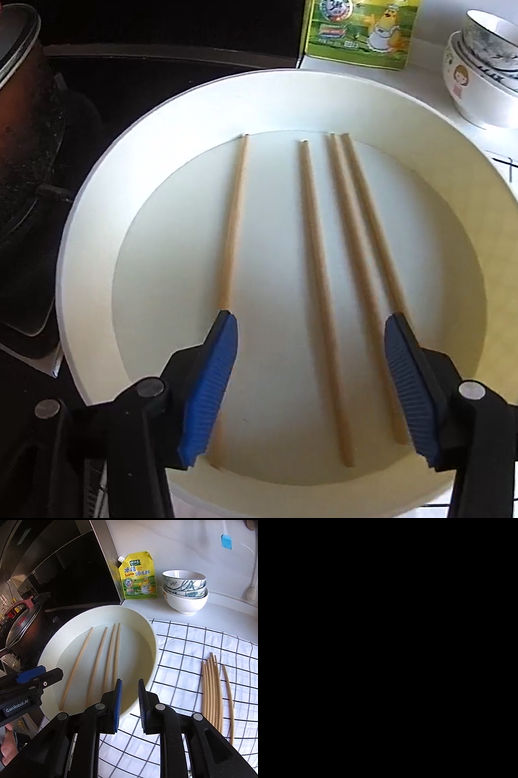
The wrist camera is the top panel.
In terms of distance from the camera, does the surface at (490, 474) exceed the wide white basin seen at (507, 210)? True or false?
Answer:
false
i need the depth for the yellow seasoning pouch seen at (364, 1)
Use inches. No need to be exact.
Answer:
The depth is 13 in.
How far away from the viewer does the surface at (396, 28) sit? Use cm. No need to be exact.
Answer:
It's 33 cm away.
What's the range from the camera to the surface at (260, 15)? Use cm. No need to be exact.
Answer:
Looks like 32 cm.
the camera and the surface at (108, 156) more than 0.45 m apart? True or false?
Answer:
false
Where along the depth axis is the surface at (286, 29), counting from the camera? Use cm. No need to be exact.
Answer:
It's 33 cm away.
